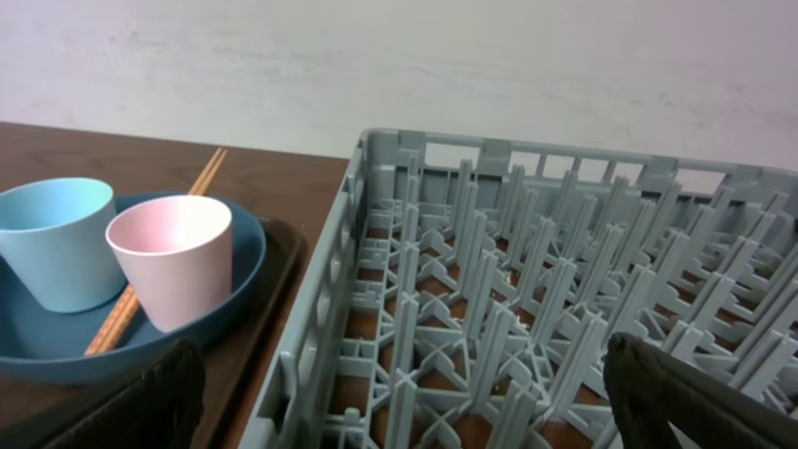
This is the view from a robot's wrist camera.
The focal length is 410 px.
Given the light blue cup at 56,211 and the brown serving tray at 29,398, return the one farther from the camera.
the light blue cup
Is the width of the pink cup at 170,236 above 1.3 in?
yes
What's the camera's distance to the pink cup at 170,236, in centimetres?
30.4 cm
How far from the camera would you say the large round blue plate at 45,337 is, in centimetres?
28.6 cm
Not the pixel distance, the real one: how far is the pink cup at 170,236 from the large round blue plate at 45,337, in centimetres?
10.9 cm
